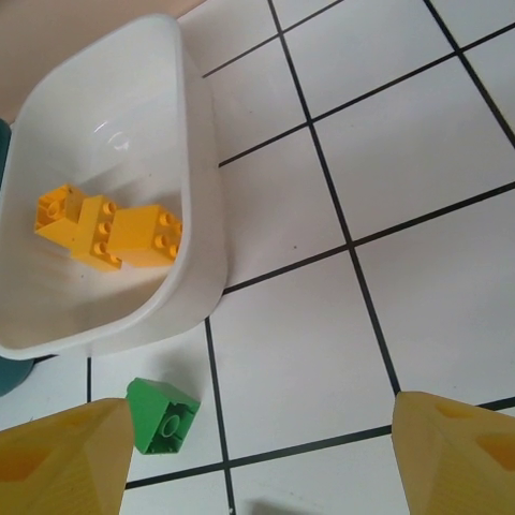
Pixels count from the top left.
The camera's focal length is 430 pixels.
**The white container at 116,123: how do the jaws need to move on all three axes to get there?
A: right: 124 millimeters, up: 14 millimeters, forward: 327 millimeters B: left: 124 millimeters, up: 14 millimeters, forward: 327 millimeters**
B

